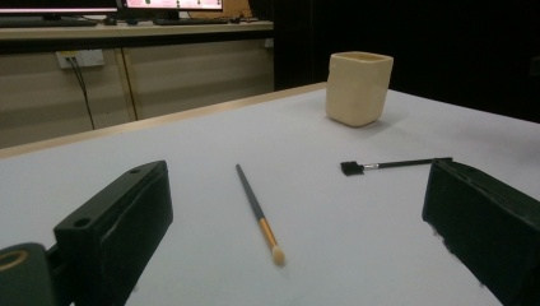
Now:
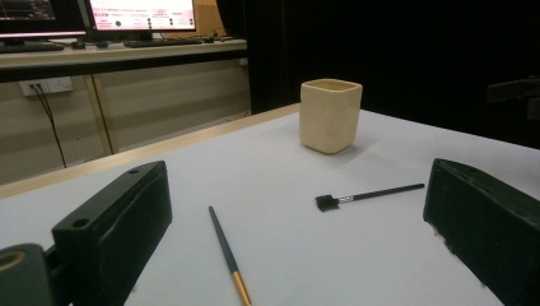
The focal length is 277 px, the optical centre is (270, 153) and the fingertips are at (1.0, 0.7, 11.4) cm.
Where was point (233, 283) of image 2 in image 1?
[259, 228]
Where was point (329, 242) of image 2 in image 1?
[352, 202]
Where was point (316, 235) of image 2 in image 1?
[340, 195]
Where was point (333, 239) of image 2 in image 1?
[356, 200]
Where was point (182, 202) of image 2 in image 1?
[210, 161]
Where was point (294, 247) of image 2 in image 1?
[318, 204]
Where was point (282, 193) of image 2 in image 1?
[307, 157]
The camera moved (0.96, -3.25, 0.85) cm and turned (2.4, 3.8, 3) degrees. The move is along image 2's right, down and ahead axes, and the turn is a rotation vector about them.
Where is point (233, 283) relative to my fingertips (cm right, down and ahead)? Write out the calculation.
Match in image 1: (259, 228)
Lens distortion: small
Without the rotation = (259, 228) rotated by (-2.4, -3.8, -3) degrees = (245, 242)
Disparity in y = 242 - 283 = -41 px
Pixels from centre = 242 - 153 = 89 px
Depth = (focal length * move down - pixels from centre * move ahead) / disparity = (277 * (-3.25) - 89 * 0.85) / (-41) = (-900.25 - 75.65) / (-41) = -975.9 / (-41) = 23.8 cm
Right of the camera = (x - centre x) * depth / focal length = (233 - 270) * 23.8 / 277 = -3.2 cm
Down from the camera = (y - centre y) * depth / focal length = (283 - 153) * 23.8 / 277 = 11.2 cm
Offset = (right, down, depth) - fingertips = (-3.2, 11.2, 23.8) - (1.0, 0.7, 11.4) = (-4.2, 10.5, 12.4) cm
Between the fingers? no
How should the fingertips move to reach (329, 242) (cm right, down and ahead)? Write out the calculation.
Match in image 1: (352, 202)
Lens distortion: small
Without the rotation = (352, 202) rotated by (-2.4, -3.8, -3) degrees = (336, 209)
Disparity in y = 209 - 242 = -33 px
Pixels from centre = 209 - 153 = 56 px
Depth = (focal length * move down - pixels from centre * move ahead) / disparity = (277 * (-3.25) - 56 * 0.85) / (-33) = (-900.25 - 47.6) / (-33) = -947.85 / (-33) = 28.7 cm
Right of the camera = (x - centre x) * depth / focal length = (329 - 270) * 28.7 / 277 = 6.1 cm
Down from the camera = (y - centre y) * depth / focal length = (242 - 153) * 28.7 / 277 = 9.2 cm
Offset = (right, down, depth) - fingertips = (6.1, 9.2, 28.7) - (1.0, 0.7, 11.4) = (5.1, 8.5, 17.3) cm
Between the fingers? no
